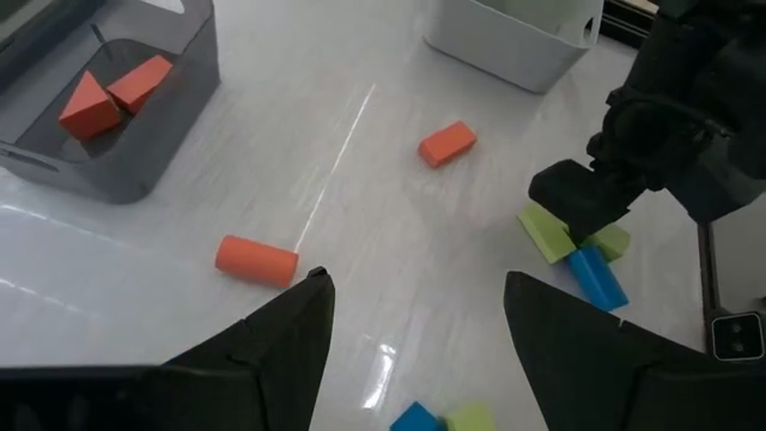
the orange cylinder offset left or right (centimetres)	left 11.5
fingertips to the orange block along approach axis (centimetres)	31.4
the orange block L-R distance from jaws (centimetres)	right 5.1
